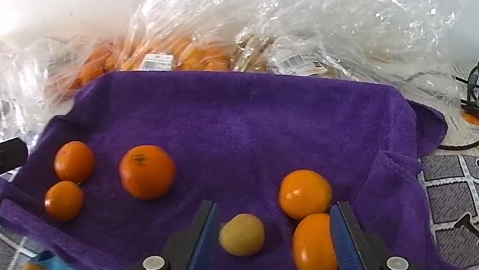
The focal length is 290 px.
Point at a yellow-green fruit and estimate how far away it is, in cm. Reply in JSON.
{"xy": [243, 235], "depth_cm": 16.4}
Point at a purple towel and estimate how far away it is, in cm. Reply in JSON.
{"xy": [235, 133], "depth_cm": 26.1}
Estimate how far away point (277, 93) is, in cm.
27.5
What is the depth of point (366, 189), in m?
0.192
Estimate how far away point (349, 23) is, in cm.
31.1
